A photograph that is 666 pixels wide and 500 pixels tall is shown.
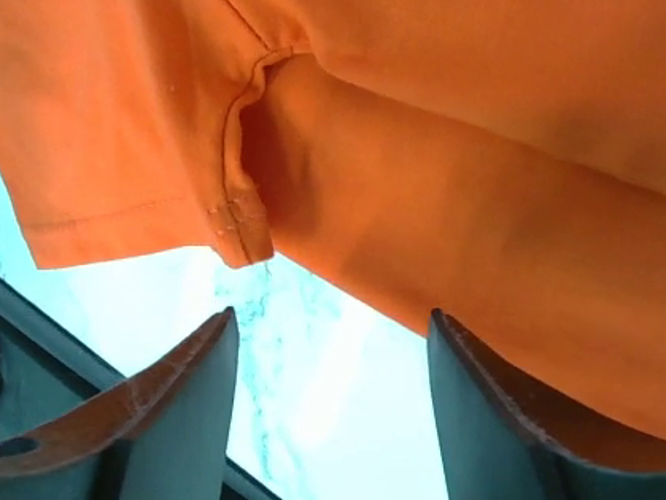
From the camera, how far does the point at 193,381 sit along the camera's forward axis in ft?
0.34

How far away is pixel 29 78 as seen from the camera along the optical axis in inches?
8.48

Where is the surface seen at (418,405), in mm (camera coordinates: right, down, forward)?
(26, 48, 192)

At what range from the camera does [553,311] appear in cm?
14.9

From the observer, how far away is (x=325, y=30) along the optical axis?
14.0 centimetres

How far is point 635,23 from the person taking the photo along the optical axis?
0.11 m

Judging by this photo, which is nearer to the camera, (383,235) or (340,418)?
(383,235)

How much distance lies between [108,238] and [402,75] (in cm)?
14.1

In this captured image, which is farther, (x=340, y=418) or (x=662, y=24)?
(x=340, y=418)

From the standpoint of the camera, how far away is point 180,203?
0.20m

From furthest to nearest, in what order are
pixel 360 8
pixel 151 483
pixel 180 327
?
1. pixel 180 327
2. pixel 360 8
3. pixel 151 483

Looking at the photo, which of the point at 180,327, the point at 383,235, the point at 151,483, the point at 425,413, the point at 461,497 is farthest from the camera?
the point at 180,327

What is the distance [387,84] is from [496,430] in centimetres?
8.5

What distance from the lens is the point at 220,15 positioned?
0.15m

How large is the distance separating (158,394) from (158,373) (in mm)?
10

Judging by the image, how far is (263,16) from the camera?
0.485 feet

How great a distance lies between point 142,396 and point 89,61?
0.14 metres

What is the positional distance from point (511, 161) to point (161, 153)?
0.354 feet

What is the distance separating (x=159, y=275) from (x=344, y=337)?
7.9 centimetres

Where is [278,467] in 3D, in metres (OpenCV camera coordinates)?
(-0.021, 0.085, 0.244)

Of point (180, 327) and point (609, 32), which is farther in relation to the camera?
point (180, 327)

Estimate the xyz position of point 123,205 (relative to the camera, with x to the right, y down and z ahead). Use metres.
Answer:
(-0.074, -0.016, 0.219)

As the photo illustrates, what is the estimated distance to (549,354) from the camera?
6.09 inches
